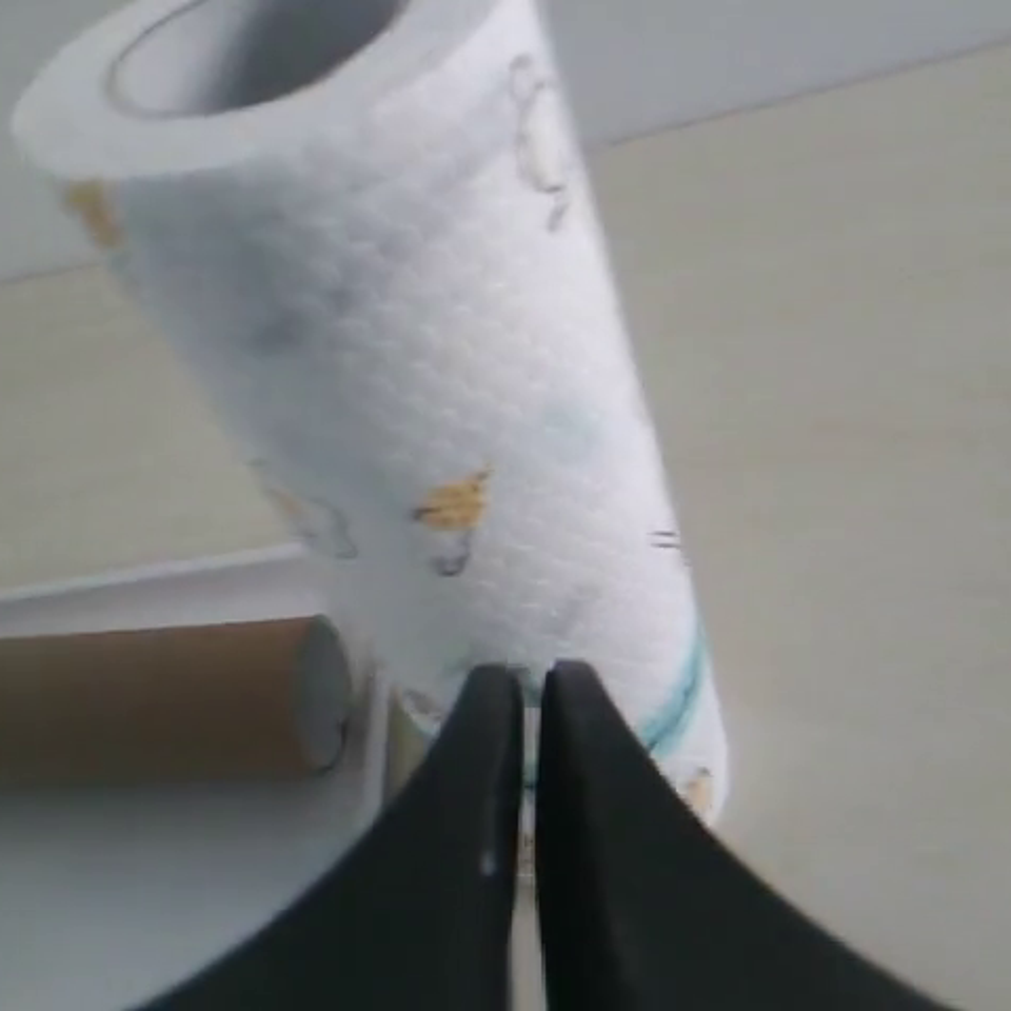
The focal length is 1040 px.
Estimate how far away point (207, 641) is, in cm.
34.3
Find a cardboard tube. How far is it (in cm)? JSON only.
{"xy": [243, 700], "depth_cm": 32.8}
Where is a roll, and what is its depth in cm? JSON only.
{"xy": [338, 194], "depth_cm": 14.0}
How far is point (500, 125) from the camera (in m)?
0.149
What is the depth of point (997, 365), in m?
0.409
